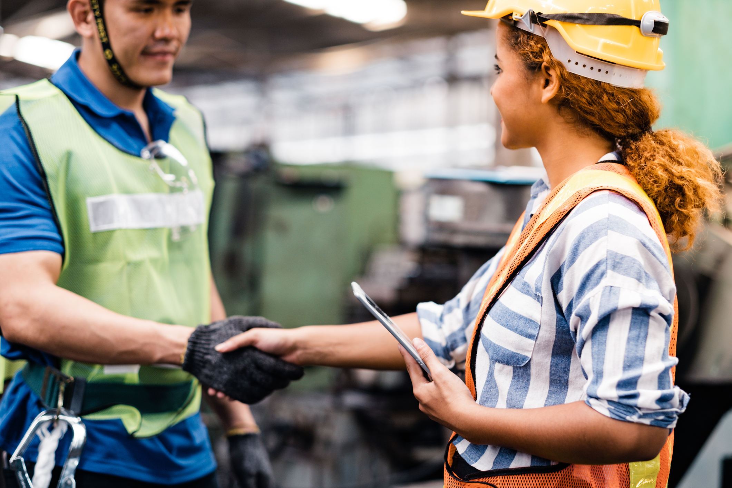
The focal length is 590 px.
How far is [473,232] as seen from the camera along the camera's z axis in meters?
3.06

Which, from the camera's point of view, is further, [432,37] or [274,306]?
[432,37]

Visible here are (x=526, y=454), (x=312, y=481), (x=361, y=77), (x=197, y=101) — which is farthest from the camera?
(x=197, y=101)

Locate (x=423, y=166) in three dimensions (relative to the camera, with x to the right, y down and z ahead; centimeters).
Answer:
(104, -140, 1070)

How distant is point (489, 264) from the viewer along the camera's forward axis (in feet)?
3.81

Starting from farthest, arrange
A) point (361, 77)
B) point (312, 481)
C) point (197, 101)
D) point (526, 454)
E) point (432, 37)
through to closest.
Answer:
point (197, 101) → point (361, 77) → point (432, 37) → point (312, 481) → point (526, 454)

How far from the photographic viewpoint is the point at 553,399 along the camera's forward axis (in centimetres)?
84

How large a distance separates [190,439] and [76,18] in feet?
3.27

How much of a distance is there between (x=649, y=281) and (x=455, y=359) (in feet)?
1.65

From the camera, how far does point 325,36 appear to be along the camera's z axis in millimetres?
8836

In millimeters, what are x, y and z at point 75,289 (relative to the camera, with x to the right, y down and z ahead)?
(-597, 93, 1215)

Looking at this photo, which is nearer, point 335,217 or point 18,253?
point 18,253

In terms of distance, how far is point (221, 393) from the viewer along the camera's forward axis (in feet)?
4.09

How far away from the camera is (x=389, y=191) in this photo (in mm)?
4926

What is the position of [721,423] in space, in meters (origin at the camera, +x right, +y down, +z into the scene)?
(1.23, 0.62, 2.05)

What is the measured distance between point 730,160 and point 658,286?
68.9 inches

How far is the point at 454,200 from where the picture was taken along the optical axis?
310cm

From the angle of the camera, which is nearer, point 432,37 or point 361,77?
point 432,37

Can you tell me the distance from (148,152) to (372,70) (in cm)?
967

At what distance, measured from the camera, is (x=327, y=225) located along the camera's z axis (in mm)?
4609

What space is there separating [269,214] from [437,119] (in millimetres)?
6999

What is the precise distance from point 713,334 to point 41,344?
2101 mm

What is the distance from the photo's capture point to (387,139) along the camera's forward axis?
1169 cm
